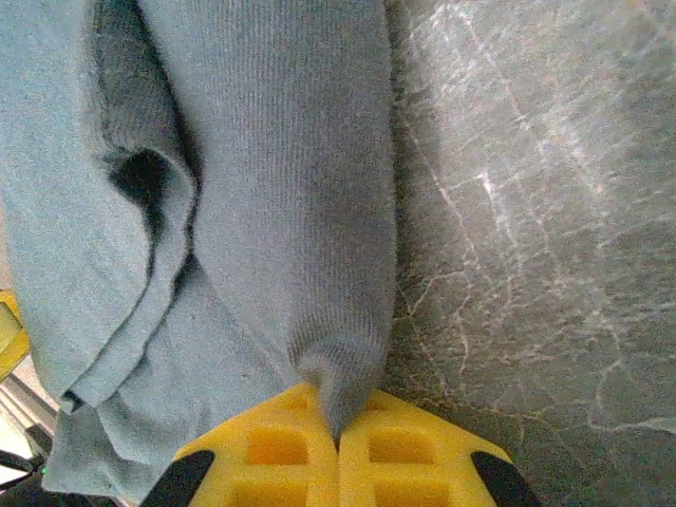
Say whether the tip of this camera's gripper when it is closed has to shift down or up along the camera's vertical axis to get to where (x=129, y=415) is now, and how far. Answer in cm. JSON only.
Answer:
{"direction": "down", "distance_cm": 2.9}

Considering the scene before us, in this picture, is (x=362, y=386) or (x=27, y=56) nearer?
(x=362, y=386)

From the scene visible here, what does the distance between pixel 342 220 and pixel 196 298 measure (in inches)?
2.29

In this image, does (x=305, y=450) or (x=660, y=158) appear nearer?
(x=660, y=158)

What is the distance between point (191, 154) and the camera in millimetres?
82

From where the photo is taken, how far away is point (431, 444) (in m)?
0.069

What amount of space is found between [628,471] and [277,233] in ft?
0.223

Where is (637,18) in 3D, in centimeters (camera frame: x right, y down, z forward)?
(3.6, -2.8, 4.9)

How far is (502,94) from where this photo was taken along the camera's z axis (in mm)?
61

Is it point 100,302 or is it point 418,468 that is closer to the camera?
point 418,468

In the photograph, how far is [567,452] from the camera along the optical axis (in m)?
0.069

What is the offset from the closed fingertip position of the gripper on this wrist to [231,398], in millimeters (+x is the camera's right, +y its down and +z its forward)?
(-31, 6, 21)

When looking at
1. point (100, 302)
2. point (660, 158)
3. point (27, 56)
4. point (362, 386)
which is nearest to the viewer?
point (660, 158)

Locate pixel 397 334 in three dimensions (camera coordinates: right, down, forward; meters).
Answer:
(0.012, 0.018, 0.086)

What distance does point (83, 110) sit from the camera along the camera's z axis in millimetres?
79

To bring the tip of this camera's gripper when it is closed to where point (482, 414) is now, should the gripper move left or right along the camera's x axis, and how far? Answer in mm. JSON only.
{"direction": "right", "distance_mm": 26}

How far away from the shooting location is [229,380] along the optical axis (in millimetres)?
112

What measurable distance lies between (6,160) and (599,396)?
0.546 feet

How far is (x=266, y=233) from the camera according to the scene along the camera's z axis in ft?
0.244

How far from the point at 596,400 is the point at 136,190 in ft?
0.332

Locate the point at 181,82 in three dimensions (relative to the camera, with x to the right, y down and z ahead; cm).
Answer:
(-2.9, -3.1, 7.5)

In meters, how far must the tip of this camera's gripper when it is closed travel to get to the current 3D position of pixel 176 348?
0.059

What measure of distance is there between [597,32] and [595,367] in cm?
4.8

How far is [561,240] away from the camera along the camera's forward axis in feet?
0.201

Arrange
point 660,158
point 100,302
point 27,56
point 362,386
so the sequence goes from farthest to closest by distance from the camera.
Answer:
point 100,302, point 27,56, point 362,386, point 660,158

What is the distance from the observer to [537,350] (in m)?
0.068
